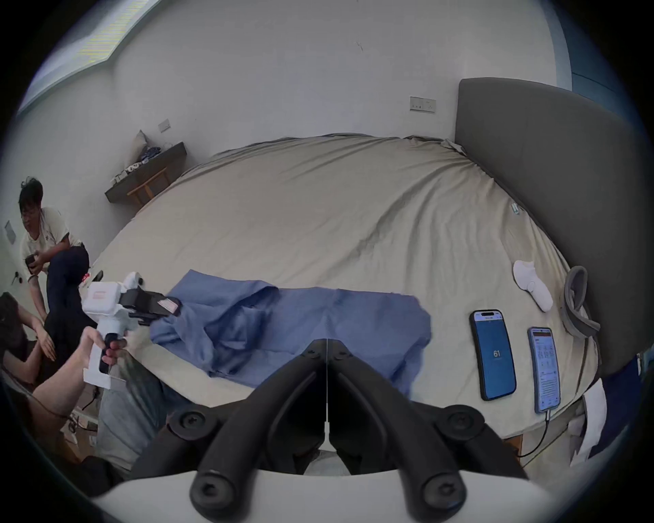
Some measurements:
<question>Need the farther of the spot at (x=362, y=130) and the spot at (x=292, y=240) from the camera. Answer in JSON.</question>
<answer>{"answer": "spot at (x=362, y=130)"}</answer>
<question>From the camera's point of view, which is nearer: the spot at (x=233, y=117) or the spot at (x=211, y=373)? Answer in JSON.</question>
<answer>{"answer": "spot at (x=211, y=373)"}</answer>
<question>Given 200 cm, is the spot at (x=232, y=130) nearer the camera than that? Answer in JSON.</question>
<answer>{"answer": true}</answer>
